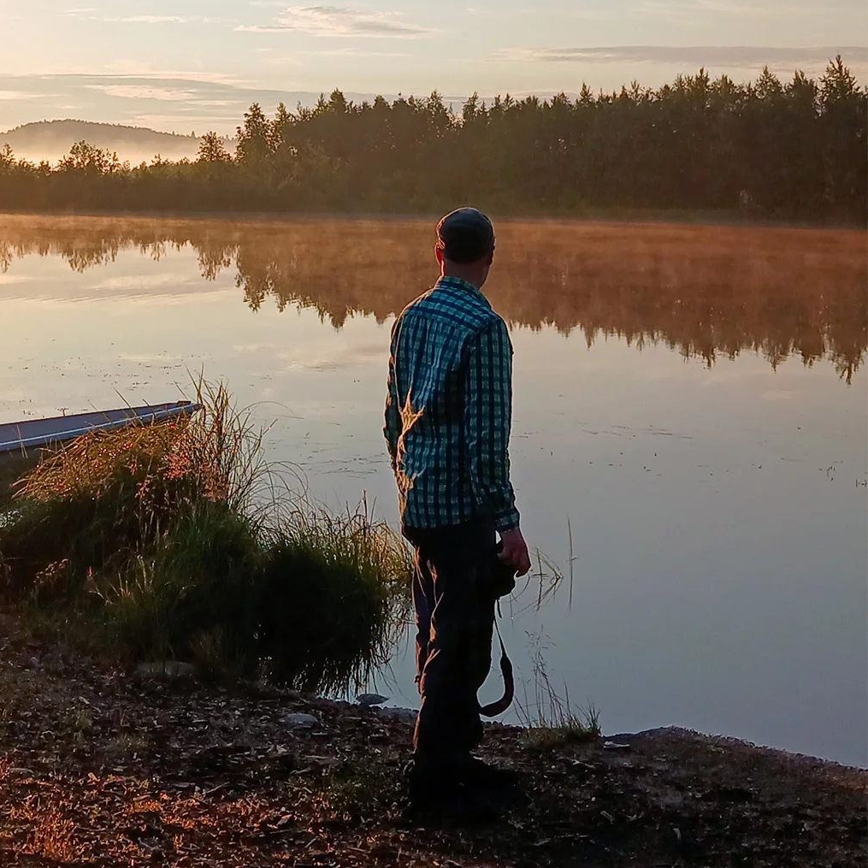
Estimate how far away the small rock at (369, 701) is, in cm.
709.0
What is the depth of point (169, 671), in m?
6.86
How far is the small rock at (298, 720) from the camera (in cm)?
616.0
